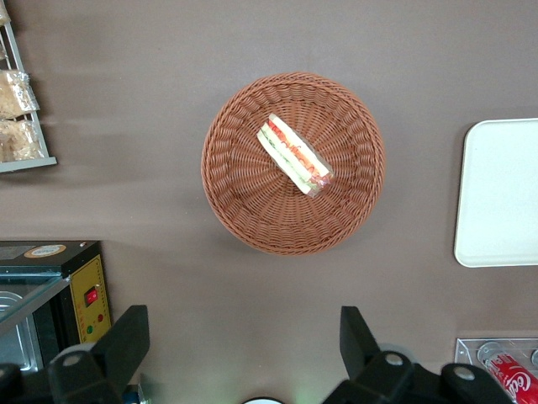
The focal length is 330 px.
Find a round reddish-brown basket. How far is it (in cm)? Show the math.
Pixel: (244, 211)
Edge pixels: (201, 163), (384, 163)
Size in pixels = 384 − 201 = 183 px
Real size ≈ 29.2 cm
Distance from the camera = focal length × real size ÷ size in pixels = 330 × 29.2 ÷ 183 = 52.7 cm
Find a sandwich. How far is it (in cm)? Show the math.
Pixel: (293, 156)
Edge pixels: (279, 166), (306, 142)
Size in pixels = √((306 − 279)² + (166 − 142)²) = 36 px
Real size ≈ 5.2 cm
Distance from the camera = focal length × real size ÷ size in pixels = 330 × 5.2 ÷ 36 = 47.7 cm
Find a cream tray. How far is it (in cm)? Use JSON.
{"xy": [504, 194], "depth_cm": 57.7}
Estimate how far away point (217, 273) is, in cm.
62.9
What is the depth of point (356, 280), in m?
0.626
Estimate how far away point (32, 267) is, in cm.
50.3
